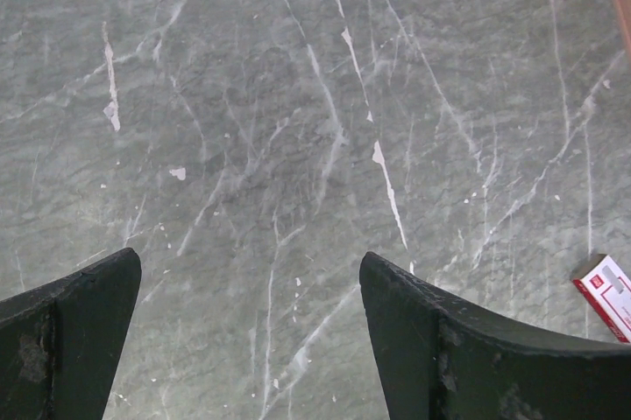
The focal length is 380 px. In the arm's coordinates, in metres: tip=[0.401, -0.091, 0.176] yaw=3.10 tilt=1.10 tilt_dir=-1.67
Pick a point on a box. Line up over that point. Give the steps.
Box: at (606, 297)
Going straight down, the gripper lands at: (235, 276)
Offset right in the image ≈ 0.325 m
Offset up in the image ≈ -0.015 m
Image right, in the arm's axes = (cos(yaw), sin(yaw)) = (cos(3.10), sin(3.10)) = (-0.999, 0.042)
Image up, in the arm's axes = (-sin(yaw), cos(yaw)) = (-0.042, -0.999)
Move = offset right × image right + offset up × image up = 0.325 × (-0.999, 0.042) + (-0.015) × (-0.042, -0.999) = (-0.324, 0.029) m
New position = tip + move = (0.401, -0.091) + (-0.324, 0.029) = (0.077, -0.062) m
Distance to move = √((-0.324)² + 0.029²) = 0.325 m
Lined up already (within 0.02 m)? 0.325 ≥ 0.02, so no
